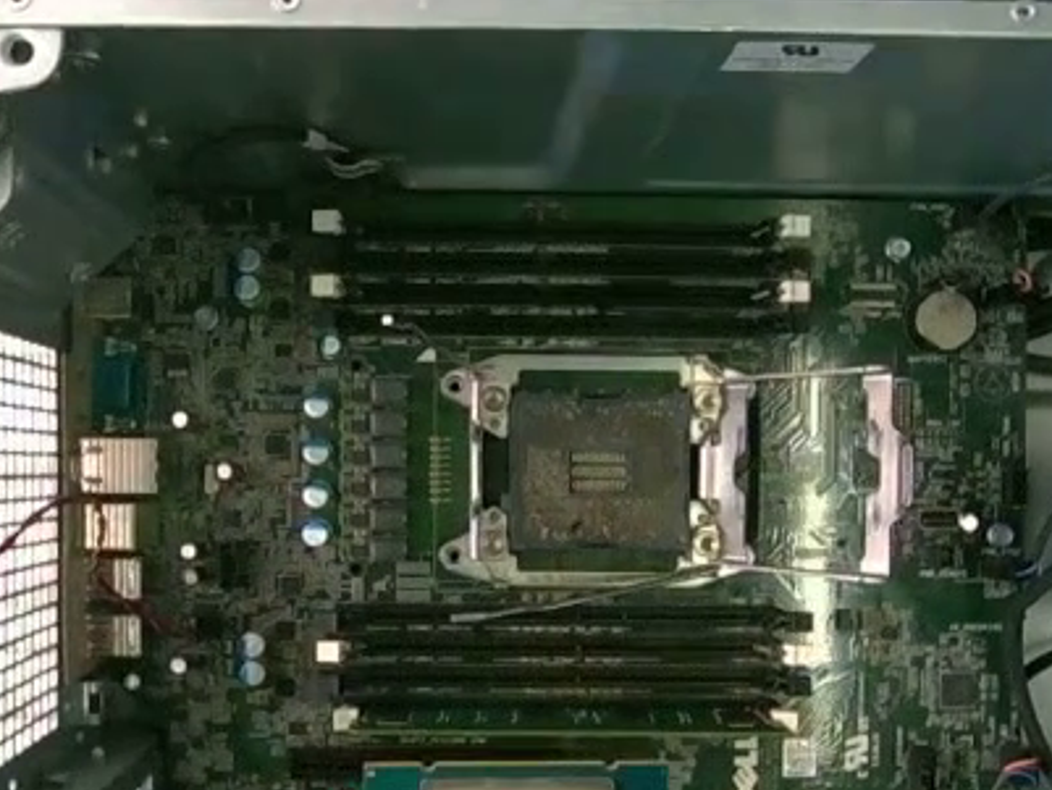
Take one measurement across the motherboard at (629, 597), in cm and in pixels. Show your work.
Actual span ≈ 28.4 cm
Opposite edges: (138, 583), (996, 608)
Span in pixels = √((996 − 138)² + (608 − 583)²) = 858 px
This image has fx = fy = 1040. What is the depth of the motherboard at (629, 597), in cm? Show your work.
Depth = focal length × actual span / span in pixels = 1040 × 28.4 / 858 = 34.4 cm
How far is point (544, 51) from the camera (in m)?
0.23
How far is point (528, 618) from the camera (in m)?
0.34
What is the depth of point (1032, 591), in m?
0.32
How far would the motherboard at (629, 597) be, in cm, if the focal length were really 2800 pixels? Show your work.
Depth = focal length × actual span / span in pixels = 2800 × 28.4 / 858 = 92.7 cm
